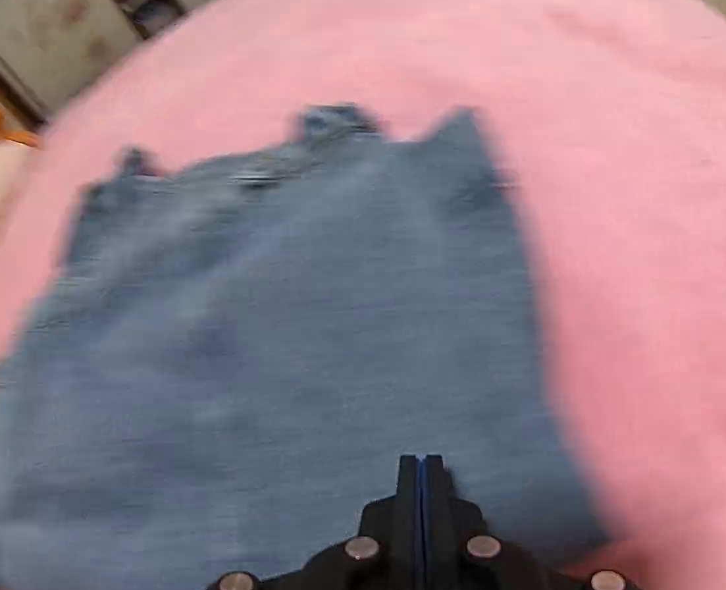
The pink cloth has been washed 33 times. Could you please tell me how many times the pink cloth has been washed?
The pink cloth has been washed 33 times.
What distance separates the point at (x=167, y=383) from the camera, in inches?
I'd estimate 7.5 inches.
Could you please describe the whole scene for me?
A piece of blue, denim-like fabric lies spread out and slightly rumpled on a pink cloth surface. The dark jaws of a gripper point in from the bottom edge, and part of a pale, stained surface shows at the top left. The picture is somewhat blurred.
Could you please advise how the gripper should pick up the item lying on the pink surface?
Pinch an edge and lift gently.
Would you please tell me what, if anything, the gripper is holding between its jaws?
Nothing; its jaws look closed and empty.
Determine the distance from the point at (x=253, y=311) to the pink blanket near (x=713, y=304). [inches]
Estimated: 8.9 inches.
